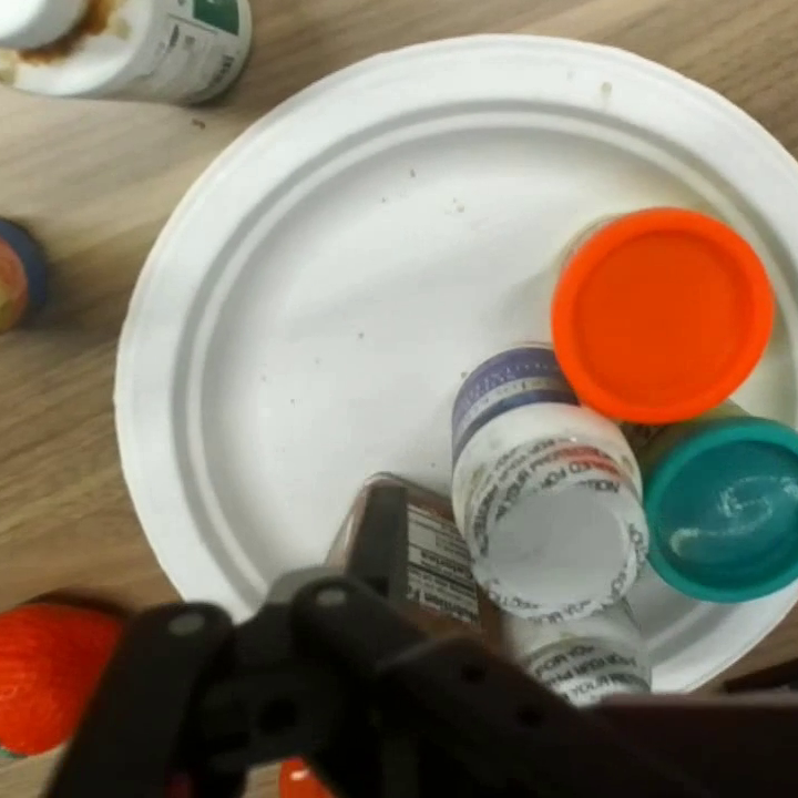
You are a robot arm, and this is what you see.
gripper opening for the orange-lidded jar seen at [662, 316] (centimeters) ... 5.2
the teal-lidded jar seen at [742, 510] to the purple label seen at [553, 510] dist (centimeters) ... 6.3
